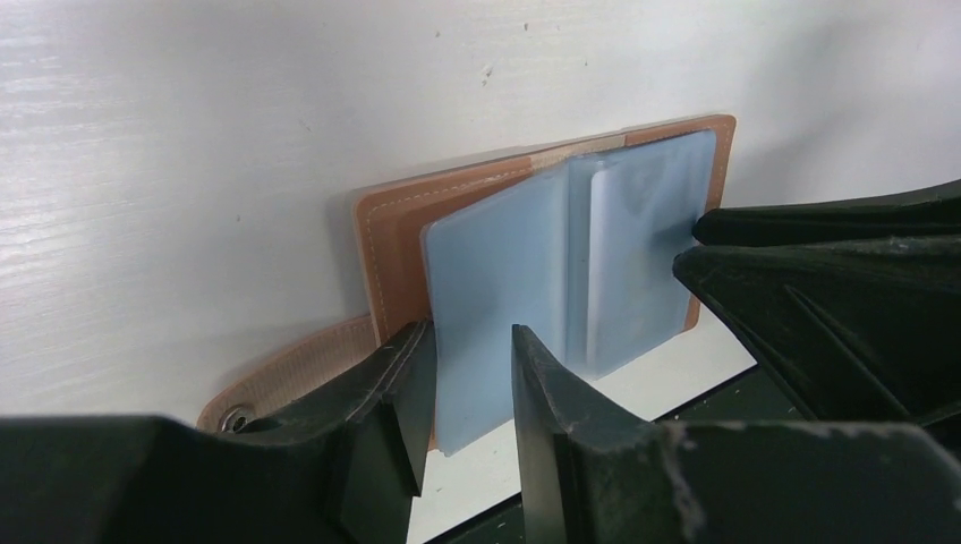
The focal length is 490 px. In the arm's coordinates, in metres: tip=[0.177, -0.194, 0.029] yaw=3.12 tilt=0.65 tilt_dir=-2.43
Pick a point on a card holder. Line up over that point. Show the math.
Card holder: pixel (549, 260)
Spot straight below the gripper: (456, 315)
Offset right in the image: about 0.040 m
Offset up in the image: about 0.009 m
Image right, in the arm's axes = (cos(yaw), sin(yaw)) = (cos(3.12), sin(3.12)) = (-1.000, 0.022)
Image up, in the arm's axes = (-sin(yaw), cos(yaw)) = (-0.022, -1.000)
Move = offset right * image right + offset up * image up = 0.040 * (-1.000, 0.022) + 0.009 * (-0.022, -1.000) = (-0.040, -0.008) m
New position = tip + move = (0.177, -0.194) + (-0.040, -0.008) = (0.137, -0.202) m
Distance to move = sqrt((-0.040)^2 + (-0.008)^2) = 0.041 m
Lined up to begin with (within 0.02 m)? 0.041 >= 0.02, so no
